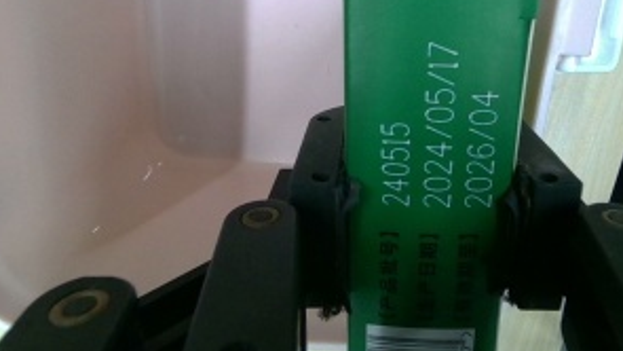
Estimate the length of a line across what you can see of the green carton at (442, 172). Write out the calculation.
Real size ≈ 2.9 cm
Edge pixels: (347, 172), (514, 172)
Apparent size = 514 - 347 = 167 px
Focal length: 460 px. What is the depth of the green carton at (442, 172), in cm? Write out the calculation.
Depth = focal length × real size / apparent size = 460 × 2.9 / 167 = 8.0 cm
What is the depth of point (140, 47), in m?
0.23
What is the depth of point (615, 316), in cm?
5.9
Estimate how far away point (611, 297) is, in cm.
6.1
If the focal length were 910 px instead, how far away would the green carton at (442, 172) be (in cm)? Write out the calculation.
Depth = focal length × real size / apparent size = 910 × 2.9 / 167 = 15.8 cm
